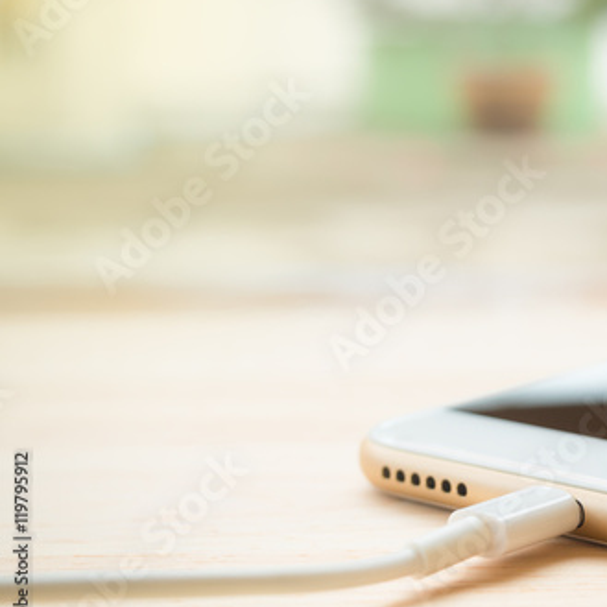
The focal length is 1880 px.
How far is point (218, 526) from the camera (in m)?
0.248
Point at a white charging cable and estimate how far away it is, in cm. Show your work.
Pixel: (294, 580)
Edges: (0, 585), (582, 519)
Size in pixels = √((582 − 0)² + (585 − 519)²) = 586 px
Actual size ≈ 7.2 cm
Depth = focal length × actual size ÷ size in pixels = 1880 × 7.2 ÷ 586 = 23.1 cm
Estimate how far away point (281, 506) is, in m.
0.255
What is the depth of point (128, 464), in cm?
27.2
